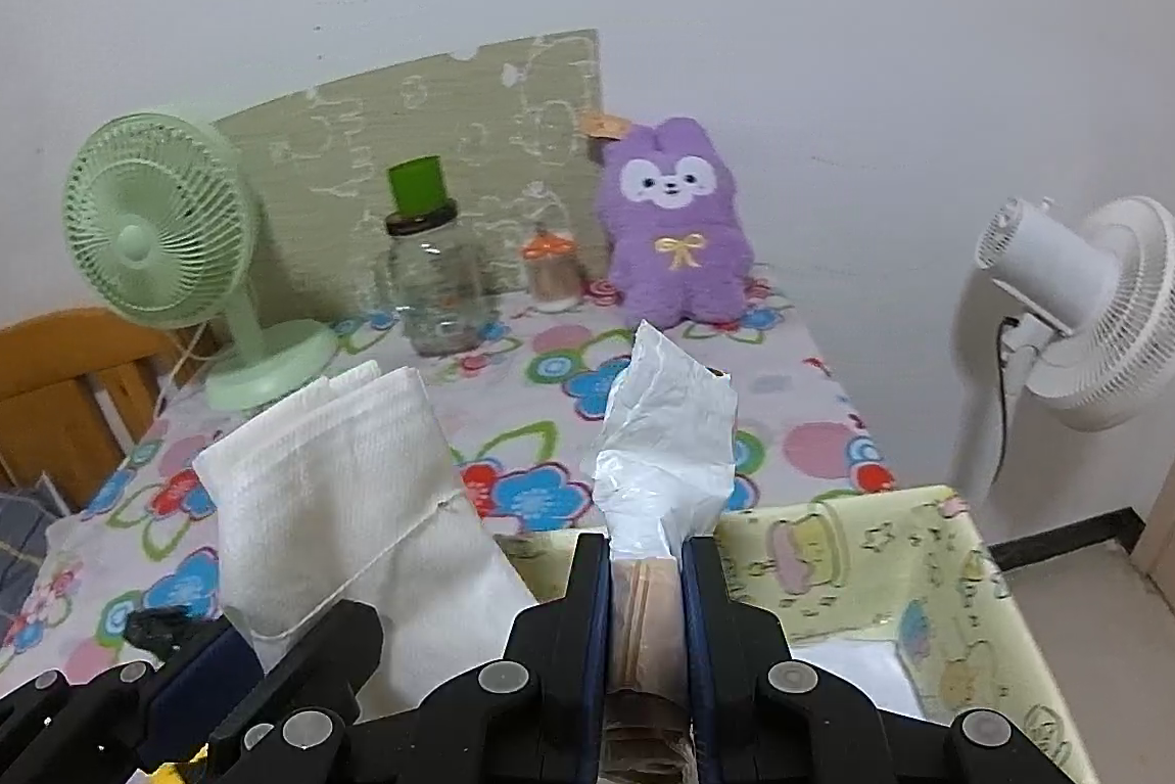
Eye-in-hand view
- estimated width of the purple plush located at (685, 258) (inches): 4.8
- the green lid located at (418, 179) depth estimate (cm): 51.5
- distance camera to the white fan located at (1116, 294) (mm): 529
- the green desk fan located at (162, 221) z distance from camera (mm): 405
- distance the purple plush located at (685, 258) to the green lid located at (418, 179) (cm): 25.3
